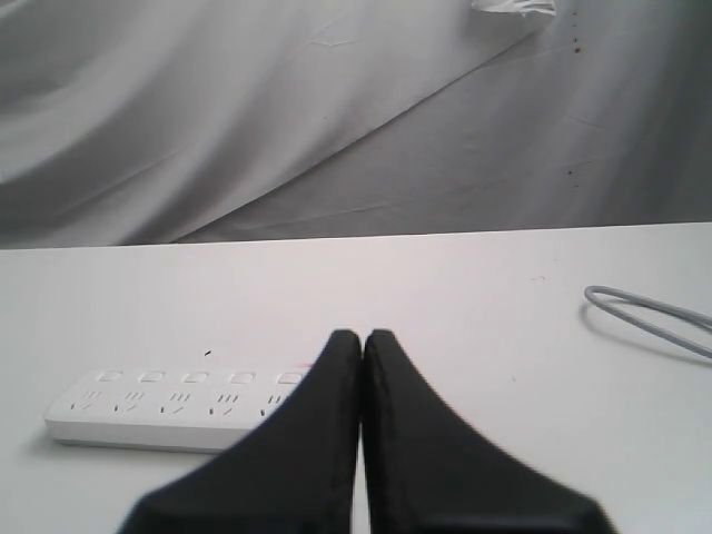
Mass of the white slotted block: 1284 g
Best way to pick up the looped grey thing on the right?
Pinch it near the bend, lift gently
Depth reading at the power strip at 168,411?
Approx. 0.417 metres.
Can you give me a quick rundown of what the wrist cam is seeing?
A white table with a long white block on the left that has rows of slots on top, partly hidden by the dark gripper fingers. A looped grey cable comes in from the right edge. A wrinkled grey sheet hangs behind the table.
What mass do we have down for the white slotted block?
It's listed at 1284 g.
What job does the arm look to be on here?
Unclear, maybe handling something on the table
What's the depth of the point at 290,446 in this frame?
Approx. 0.070 metres.
